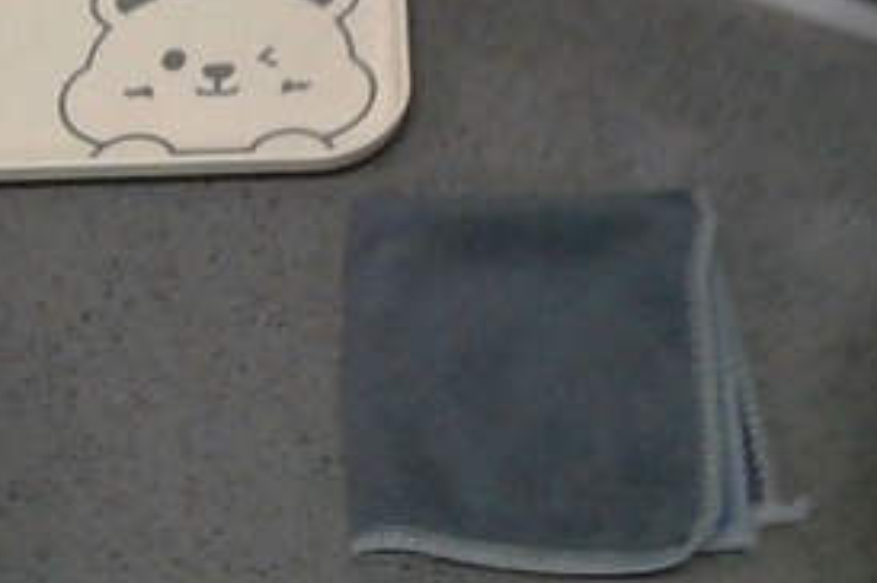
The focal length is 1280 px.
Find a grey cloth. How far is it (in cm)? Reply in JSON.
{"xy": [552, 414], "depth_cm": 37.6}
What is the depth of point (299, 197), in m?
0.443
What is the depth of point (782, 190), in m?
0.439
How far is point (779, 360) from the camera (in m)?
0.394
